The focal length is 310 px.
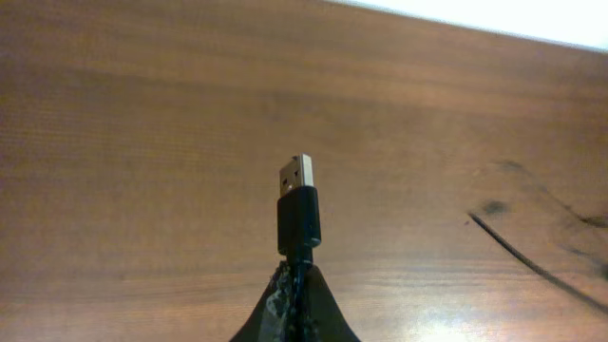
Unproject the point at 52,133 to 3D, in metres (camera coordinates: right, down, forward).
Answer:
(-0.289, -0.044, 0.350)

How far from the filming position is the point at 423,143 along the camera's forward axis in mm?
471

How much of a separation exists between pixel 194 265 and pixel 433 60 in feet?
1.52

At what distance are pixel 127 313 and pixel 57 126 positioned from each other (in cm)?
23.0

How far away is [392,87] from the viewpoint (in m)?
0.47

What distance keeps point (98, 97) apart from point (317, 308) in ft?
1.34

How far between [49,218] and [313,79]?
361mm

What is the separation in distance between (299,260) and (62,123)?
393 millimetres

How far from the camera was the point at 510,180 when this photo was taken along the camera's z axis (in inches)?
19.93

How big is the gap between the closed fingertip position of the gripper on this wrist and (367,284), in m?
0.36

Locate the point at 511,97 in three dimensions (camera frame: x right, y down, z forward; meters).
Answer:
(0.355, -0.127, 0.525)

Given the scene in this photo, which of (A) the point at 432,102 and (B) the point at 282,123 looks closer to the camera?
(B) the point at 282,123

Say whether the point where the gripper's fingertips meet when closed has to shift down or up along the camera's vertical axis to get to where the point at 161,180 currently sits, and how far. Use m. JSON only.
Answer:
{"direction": "up", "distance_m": 0.023}

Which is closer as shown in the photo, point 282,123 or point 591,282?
point 282,123

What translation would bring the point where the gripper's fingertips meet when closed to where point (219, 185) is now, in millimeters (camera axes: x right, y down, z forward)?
(-106, -16, 295)

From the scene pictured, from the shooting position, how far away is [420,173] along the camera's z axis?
18.29 inches

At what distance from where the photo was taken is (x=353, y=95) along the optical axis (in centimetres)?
45.0

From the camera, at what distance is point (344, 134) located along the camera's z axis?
17.32 inches

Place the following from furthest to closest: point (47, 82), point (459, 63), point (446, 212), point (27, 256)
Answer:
point (459, 63) > point (446, 212) > point (47, 82) > point (27, 256)

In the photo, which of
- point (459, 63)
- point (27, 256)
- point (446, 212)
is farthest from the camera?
point (459, 63)

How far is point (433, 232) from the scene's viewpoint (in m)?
0.46

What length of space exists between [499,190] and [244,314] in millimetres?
434

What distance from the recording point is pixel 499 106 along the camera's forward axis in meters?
0.52

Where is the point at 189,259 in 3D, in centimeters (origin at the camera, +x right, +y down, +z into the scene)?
(-14.0, 10.7, 37.3)

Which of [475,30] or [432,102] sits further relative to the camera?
[475,30]

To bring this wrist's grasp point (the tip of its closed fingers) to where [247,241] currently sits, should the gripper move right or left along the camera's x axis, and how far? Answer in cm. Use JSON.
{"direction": "left", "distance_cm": 7.2}

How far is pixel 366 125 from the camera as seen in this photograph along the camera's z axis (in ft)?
1.48
